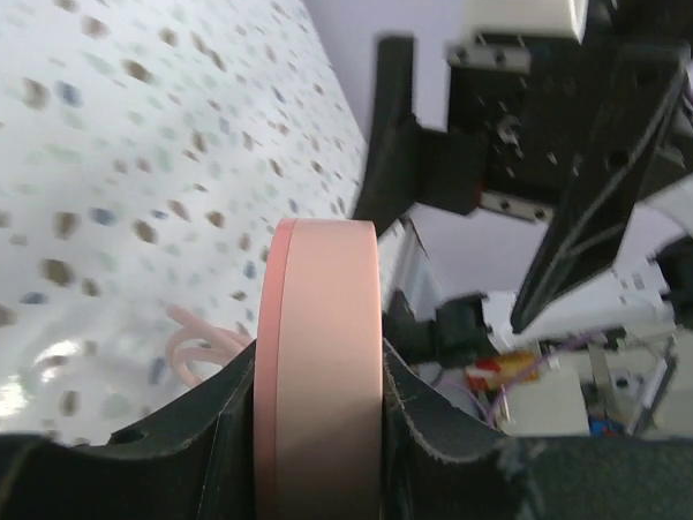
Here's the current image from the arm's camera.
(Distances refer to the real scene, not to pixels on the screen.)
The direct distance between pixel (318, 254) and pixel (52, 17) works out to 0.302 m.
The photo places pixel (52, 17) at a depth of 0.292 m.
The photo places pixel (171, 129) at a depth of 0.365 m.
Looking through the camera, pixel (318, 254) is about 0.111 m away.
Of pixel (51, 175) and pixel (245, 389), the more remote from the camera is pixel (51, 175).
